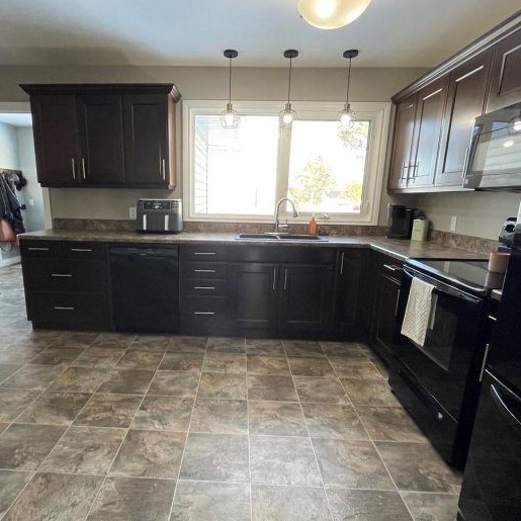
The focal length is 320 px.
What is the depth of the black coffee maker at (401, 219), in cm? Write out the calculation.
Opposite edges: (401, 204), (401, 239)
True span ≈ 33.3 cm
Span in the image = 239 − 204 = 35 px
Distance = focal length × true span ÷ span in the image = 320 × 33.3 ÷ 35 = 304.5 cm
